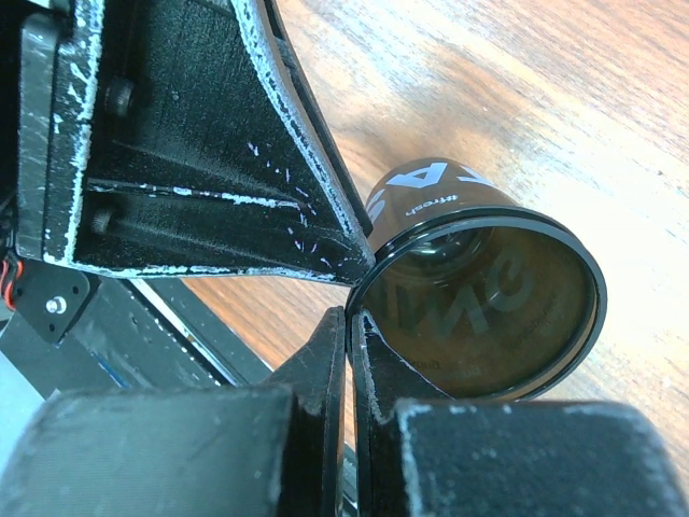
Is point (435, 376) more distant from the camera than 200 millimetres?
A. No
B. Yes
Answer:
A.
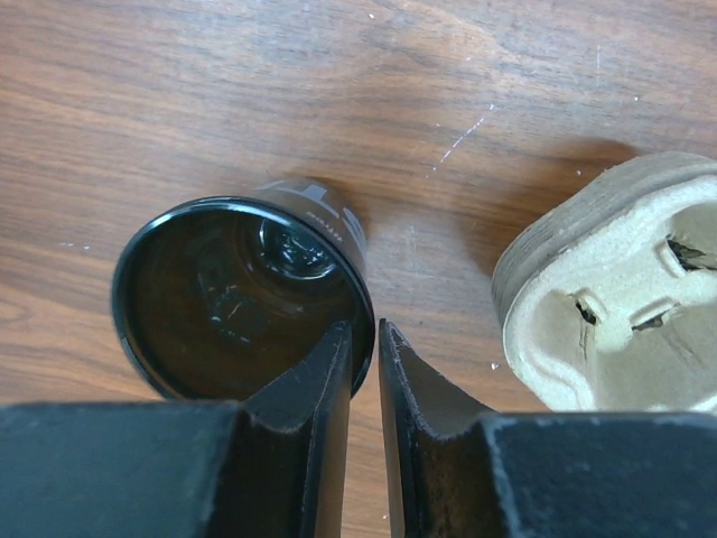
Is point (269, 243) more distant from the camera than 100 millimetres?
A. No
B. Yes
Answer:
B.
